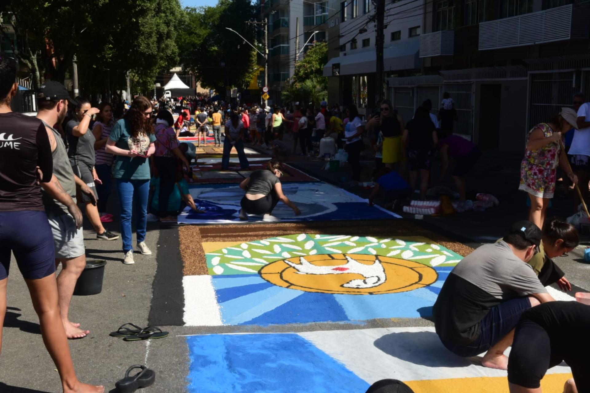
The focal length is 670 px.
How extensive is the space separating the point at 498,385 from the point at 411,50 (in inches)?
1184

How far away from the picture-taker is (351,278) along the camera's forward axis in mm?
7203

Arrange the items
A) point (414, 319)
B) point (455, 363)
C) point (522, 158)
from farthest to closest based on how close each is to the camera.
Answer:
1. point (522, 158)
2. point (414, 319)
3. point (455, 363)

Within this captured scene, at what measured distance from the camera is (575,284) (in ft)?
22.8

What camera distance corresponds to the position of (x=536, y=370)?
3.19 meters

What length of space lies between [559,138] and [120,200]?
5179 millimetres

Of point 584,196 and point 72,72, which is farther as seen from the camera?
point 72,72

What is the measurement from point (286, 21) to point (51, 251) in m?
76.9

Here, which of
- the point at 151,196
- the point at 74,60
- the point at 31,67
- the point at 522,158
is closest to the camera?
the point at 151,196

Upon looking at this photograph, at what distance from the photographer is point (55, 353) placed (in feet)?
12.8

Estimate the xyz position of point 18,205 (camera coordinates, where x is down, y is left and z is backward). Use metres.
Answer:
(0.05, 1.51, -3.67)

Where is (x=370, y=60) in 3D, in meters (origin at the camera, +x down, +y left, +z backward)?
(-7.74, -4.29, -38.09)

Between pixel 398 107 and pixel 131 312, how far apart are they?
1220 inches

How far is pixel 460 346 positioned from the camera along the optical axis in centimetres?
467

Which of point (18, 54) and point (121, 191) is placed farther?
point (18, 54)

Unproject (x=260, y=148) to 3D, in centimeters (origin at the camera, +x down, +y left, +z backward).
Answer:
(-200, 143, -2778)

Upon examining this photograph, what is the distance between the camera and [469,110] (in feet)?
86.3

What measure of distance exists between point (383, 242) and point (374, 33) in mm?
33620

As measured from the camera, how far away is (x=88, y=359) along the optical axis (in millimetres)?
4820

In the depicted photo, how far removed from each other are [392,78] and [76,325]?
105ft

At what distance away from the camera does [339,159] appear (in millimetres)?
18094

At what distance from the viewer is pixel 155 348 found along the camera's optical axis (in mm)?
5059

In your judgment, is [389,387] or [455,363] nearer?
[389,387]
